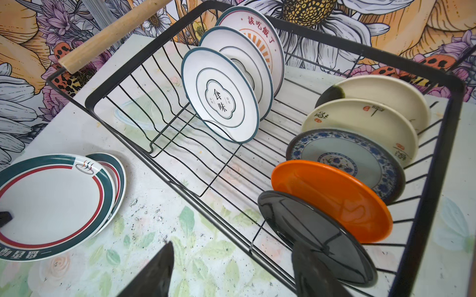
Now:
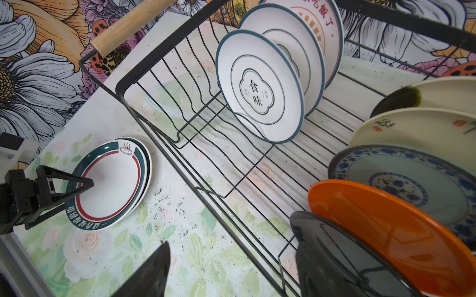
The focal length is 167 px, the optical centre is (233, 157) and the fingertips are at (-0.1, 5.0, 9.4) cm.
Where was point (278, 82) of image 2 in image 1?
[236, 88]
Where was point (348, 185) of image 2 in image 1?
[300, 163]
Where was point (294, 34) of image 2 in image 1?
[244, 50]
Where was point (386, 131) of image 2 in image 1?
[324, 121]
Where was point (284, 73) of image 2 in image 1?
[239, 81]
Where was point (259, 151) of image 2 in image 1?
[229, 152]
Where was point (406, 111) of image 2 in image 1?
[333, 103]
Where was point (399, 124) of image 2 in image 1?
[330, 114]
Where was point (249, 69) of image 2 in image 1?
[211, 80]
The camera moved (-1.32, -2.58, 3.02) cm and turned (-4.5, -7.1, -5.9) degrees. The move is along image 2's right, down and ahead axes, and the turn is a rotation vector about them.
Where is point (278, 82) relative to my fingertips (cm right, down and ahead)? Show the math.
Same point in image 1: (236, 88)
Lens distortion: small, but non-square pixels can throw off triangulation
Depth by eye ~ 23.3 cm
Right of the camera ~ 6.3 cm
Down from the camera ~ -9.9 cm
Offset = (right, down, depth) - fingertips = (6.3, -9.9, 23.3) - (-0.1, 5.0, 9.4) = (6.4, -14.9, 13.9) cm
Is that point where the fingertips would close? no
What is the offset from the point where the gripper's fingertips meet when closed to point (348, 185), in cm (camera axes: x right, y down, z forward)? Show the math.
Same point in image 1: (300, 163)
Lens distortion: small
Without the rotation = (300, 163) rotated by (4.5, 7.1, 5.9) degrees = (325, 158)
Shift in y = 158 - 185 = -27 px
Pixels from centre = 158 - 157 = 1 px
Depth = (focal length * move down - pixels from centre * move ahead) / shift = (167 * (-2.58) - 1 * 3.02) / (-27) = (-430.86 - 3.02) / (-27) = -433.88 / (-27) = 16.1 cm
Right of the camera ~ 11.2 cm
Down from the camera ~ 2.5 cm
Offset = (right, down, depth) - fingertips = (11.2, 2.5, 16.1) - (-0.1, 5.0, 9.4) = (11.3, -2.5, 6.7) cm
Is that point where the fingertips would close? no
